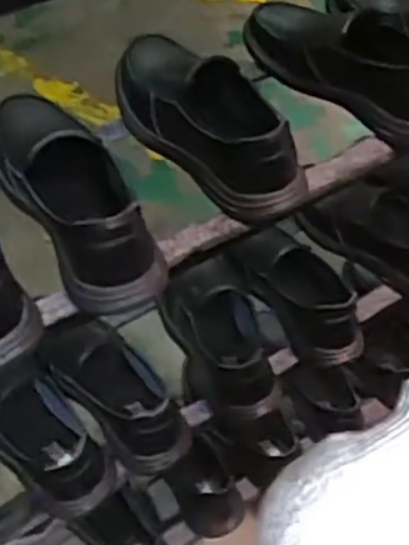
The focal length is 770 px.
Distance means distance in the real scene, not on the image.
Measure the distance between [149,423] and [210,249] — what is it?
9.45 inches

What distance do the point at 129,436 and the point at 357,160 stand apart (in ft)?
1.268

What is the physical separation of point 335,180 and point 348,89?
132 mm

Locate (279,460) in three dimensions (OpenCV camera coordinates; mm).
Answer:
(118, 293, 1224)

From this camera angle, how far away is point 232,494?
1.198 meters

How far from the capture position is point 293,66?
0.897 m

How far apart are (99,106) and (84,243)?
74.06 inches

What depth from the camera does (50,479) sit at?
33.02 inches

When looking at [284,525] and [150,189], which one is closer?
[284,525]

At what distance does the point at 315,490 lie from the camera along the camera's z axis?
25.0 cm

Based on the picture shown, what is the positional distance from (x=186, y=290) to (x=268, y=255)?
117 mm

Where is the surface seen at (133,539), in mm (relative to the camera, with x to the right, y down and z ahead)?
(-100, 377, 1126)

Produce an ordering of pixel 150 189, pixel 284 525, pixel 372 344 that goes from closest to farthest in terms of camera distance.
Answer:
pixel 284 525, pixel 372 344, pixel 150 189

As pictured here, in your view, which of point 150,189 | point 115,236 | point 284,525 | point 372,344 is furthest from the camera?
point 150,189

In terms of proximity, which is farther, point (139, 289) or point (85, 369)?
point (85, 369)

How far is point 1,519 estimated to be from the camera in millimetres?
1192

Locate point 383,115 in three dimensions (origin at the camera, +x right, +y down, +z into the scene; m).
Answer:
(0.186, -0.163, 0.788)

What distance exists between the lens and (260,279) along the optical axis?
1038 millimetres

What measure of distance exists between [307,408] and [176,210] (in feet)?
2.685

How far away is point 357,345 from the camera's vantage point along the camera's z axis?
38.02 inches

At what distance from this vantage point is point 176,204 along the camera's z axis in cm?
192.9

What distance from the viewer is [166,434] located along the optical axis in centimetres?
88.6
